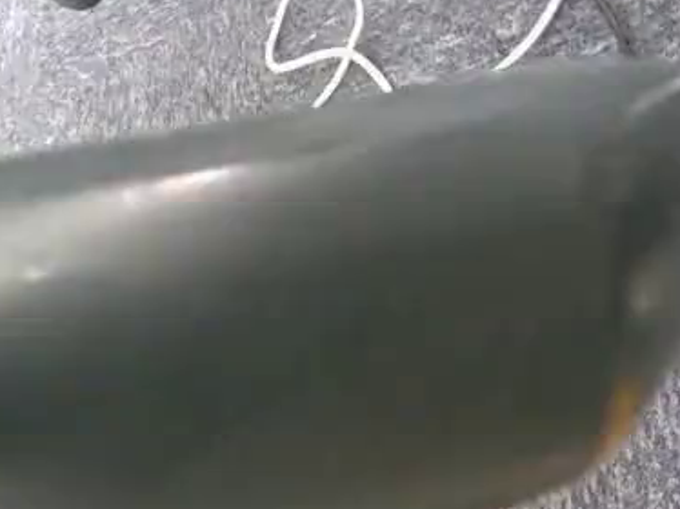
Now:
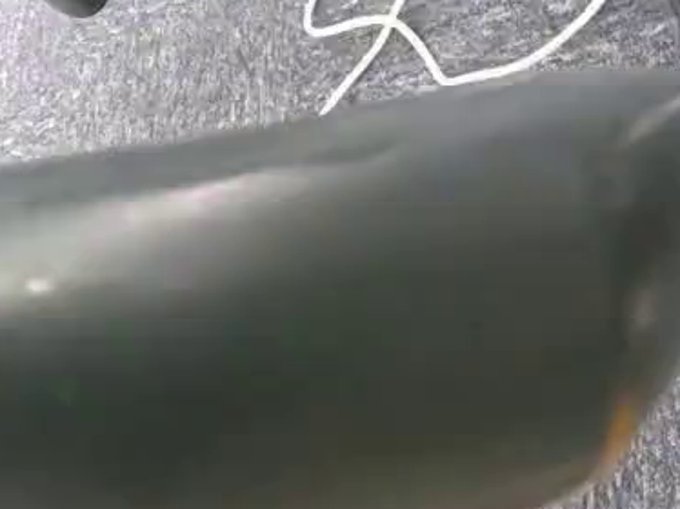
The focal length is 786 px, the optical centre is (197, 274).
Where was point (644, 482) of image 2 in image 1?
[618, 484]
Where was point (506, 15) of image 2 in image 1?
[457, 42]
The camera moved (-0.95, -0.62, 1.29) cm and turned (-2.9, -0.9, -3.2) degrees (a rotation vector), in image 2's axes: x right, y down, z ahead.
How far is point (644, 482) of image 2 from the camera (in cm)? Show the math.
Match in image 1: (618, 484)
Lens distortion: small
Corrected for the turn = (618, 484) rotated by (2.9, 0.9, 3.2) degrees = (617, 467)
Parallax in x = 617 - 644 = -27 px
Pixels from centre = 617 - 197 = 420 px
Depth = (focal length * move right - pixels from centre * move ahead) / parallax = (786 * (-0.95) - 420 * 1.29) / (-27) = (-746.7 - 541.8) / (-27) = -1288.5 / (-27) = 47.7 cm
